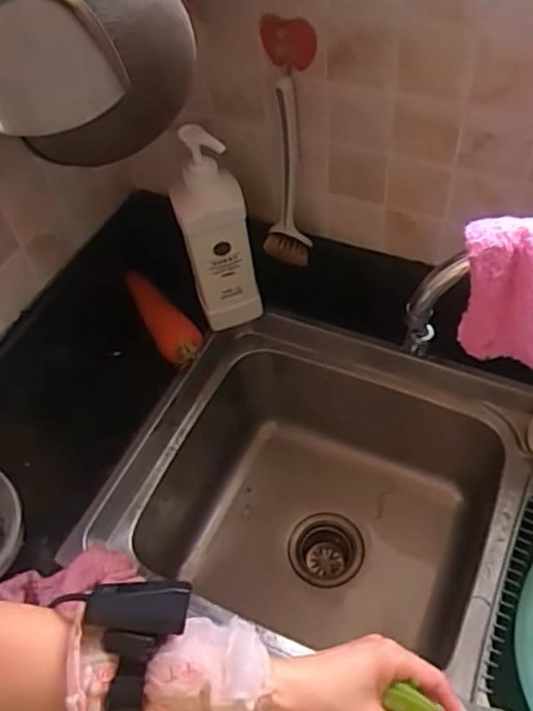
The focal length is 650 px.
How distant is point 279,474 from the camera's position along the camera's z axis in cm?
101.7

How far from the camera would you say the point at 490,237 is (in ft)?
1.65

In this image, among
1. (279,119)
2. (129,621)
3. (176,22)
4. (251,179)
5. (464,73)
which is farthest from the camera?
(251,179)

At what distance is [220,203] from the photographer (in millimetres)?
752

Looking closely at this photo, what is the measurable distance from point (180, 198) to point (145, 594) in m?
0.46

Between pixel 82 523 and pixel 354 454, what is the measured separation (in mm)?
440

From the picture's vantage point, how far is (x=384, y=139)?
28.26 inches

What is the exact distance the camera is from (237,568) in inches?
38.35

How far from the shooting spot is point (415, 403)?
108.3 centimetres

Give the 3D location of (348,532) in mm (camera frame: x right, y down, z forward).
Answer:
(121, 260, 960)

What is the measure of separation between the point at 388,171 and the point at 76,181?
384 millimetres

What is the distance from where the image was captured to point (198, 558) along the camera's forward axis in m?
0.99

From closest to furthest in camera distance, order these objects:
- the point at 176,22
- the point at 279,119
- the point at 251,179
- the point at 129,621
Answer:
the point at 129,621 → the point at 176,22 → the point at 279,119 → the point at 251,179

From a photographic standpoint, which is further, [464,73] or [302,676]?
[464,73]

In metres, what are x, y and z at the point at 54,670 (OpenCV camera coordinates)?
(-0.142, 0.212, 0.450)

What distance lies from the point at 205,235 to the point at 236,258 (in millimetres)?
58

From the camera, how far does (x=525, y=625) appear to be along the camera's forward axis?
2.249 ft

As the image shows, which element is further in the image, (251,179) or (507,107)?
(251,179)

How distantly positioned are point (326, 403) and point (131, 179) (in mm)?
492

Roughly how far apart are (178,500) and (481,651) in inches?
21.30

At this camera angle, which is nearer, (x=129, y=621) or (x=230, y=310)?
(x=129, y=621)

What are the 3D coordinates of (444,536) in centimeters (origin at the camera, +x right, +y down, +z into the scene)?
(25.6, 25.8, 92.5)

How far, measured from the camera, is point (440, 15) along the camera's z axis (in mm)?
582
